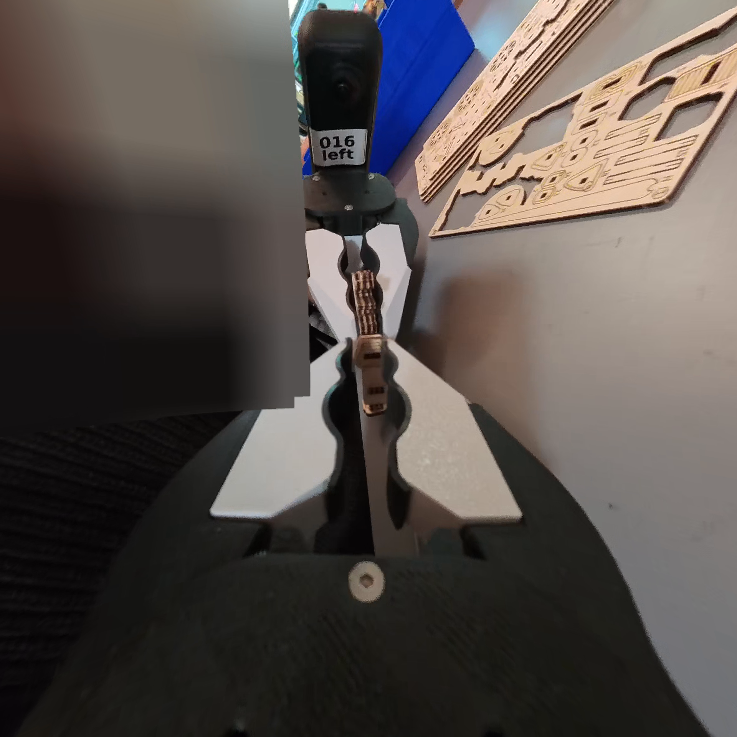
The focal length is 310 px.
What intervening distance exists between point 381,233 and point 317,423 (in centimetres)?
16.1

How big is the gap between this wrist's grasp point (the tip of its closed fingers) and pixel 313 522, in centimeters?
9.7

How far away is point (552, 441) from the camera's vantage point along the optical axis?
4.63 inches

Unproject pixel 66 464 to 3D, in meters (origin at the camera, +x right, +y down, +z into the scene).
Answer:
(-0.127, 0.040, 0.130)

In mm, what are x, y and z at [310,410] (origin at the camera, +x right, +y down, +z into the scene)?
(-17, 12, 91)

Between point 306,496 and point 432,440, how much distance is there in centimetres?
3.4

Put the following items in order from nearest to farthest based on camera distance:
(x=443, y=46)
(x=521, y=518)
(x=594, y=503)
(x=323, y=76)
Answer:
(x=521, y=518) < (x=594, y=503) < (x=323, y=76) < (x=443, y=46)

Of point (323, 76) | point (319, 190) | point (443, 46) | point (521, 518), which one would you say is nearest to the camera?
point (521, 518)

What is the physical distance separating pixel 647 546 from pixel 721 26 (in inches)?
8.20

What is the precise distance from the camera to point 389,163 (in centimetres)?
44.9

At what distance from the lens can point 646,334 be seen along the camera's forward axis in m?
0.11

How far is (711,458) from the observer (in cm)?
8.3

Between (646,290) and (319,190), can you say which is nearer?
(646,290)

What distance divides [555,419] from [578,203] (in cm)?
10.9

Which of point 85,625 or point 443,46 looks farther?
point 443,46

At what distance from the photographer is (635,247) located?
4.83 inches

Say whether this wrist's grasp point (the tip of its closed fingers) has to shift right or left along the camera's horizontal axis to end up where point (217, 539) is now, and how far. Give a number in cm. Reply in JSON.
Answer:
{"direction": "left", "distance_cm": 2.9}

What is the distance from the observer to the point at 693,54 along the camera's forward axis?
0.14m

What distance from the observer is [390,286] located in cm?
18.3

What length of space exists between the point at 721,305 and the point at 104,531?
0.802 ft

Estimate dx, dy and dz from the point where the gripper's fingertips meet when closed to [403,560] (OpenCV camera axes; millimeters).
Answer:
(6, 47, -100)

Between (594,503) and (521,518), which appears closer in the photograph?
(521,518)

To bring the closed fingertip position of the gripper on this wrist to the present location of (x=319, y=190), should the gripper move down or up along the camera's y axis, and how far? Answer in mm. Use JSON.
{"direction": "up", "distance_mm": 113}

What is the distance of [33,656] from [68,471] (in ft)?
0.21

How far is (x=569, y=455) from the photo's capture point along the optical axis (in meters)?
0.11

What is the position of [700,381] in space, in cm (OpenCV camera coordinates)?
(9.8, 0.4, 9.1)

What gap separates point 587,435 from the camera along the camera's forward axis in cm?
10.9
